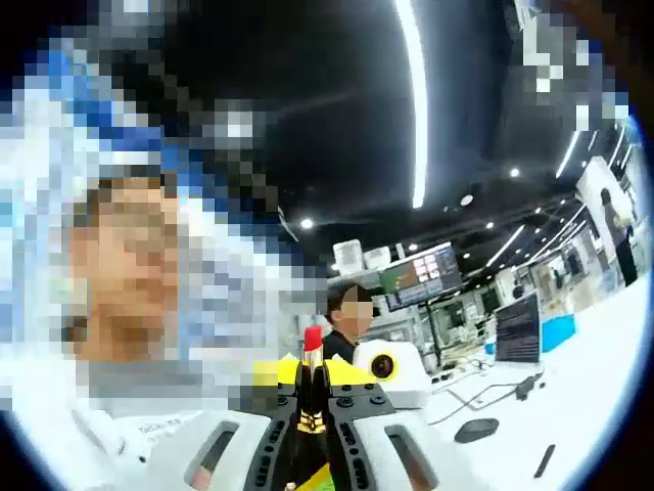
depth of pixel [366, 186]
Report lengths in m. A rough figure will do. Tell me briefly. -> 2.6 m, roughly.
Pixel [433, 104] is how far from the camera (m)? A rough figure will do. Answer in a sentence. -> The camera is 1.6 m from pixel [433, 104].
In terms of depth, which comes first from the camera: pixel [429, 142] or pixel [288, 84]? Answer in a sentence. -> Pixel [288, 84] is in front.
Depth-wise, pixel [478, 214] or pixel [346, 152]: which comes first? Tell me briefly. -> Pixel [346, 152], I think.
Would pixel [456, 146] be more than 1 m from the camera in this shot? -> Yes.
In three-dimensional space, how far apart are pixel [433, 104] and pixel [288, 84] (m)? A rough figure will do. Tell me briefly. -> Close to 1.5 m.
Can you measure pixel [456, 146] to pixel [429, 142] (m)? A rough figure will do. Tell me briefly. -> Roughly 0.4 m.
